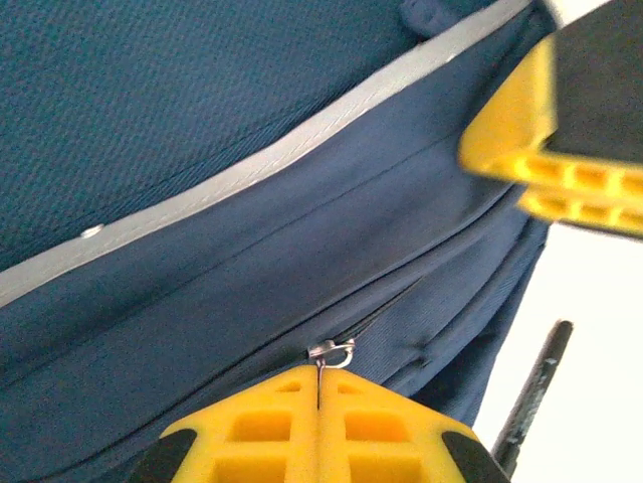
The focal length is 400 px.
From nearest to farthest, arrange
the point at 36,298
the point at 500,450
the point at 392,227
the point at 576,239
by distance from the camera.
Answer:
1. the point at 36,298
2. the point at 392,227
3. the point at 500,450
4. the point at 576,239

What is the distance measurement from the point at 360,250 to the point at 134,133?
77 mm

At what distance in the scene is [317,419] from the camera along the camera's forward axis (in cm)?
6.8

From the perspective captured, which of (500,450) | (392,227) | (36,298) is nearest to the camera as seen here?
(36,298)

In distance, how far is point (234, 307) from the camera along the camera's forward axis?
11.8 cm

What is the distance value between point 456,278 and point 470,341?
0.124ft

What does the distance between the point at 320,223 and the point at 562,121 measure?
0.234 feet

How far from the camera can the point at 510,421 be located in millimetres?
238

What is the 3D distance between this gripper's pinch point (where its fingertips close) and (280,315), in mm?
33

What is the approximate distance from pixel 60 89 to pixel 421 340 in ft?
0.45

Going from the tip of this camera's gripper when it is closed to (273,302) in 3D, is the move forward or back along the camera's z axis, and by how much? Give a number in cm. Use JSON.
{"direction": "forward", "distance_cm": 2.8}

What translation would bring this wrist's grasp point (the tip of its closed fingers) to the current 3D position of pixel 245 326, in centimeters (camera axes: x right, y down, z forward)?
(-2.2, -1.0, 2.5)

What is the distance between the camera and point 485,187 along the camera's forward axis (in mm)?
144

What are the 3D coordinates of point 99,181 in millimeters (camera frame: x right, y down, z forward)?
(-57, -17, 105)

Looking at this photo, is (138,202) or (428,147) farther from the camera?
(428,147)

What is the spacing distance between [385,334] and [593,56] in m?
0.10

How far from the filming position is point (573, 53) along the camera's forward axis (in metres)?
0.10

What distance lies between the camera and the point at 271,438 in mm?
74

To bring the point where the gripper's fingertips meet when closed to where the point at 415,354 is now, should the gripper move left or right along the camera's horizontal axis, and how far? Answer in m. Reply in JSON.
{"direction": "right", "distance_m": 0.037}

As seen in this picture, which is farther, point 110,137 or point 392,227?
point 392,227

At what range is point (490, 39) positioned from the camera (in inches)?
6.25

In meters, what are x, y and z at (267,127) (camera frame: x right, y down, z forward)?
(-0.015, -0.037, 0.123)

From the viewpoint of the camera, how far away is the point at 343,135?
0.13 m

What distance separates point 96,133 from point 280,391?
83mm

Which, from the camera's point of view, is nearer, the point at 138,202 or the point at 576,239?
the point at 138,202

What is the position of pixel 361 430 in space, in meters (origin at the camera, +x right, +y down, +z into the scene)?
(0.009, 0.034, 0.073)

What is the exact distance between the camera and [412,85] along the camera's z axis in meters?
0.14
